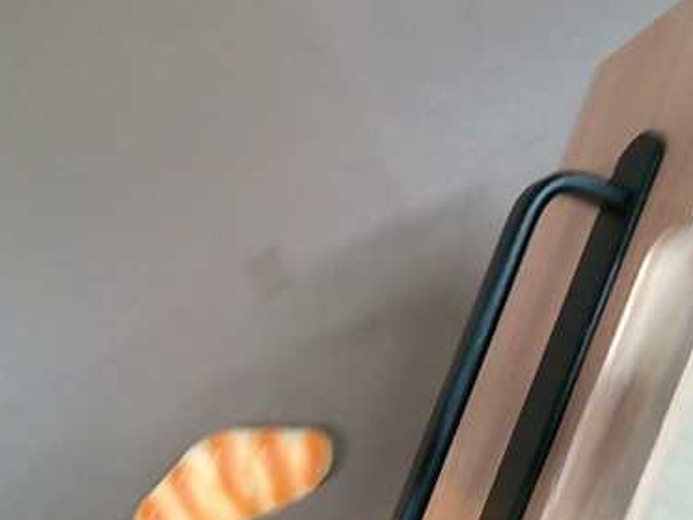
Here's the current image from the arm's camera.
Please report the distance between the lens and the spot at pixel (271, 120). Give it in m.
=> That's 0.476 m.
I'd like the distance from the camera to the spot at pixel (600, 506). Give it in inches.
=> The camera is 6.7 in from the spot at pixel (600, 506).
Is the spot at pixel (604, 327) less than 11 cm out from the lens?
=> no
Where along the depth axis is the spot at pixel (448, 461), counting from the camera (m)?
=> 0.251 m from the camera.
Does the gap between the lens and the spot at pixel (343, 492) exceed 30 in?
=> no
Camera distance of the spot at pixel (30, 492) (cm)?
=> It's roughly 45.6 cm from the lens.
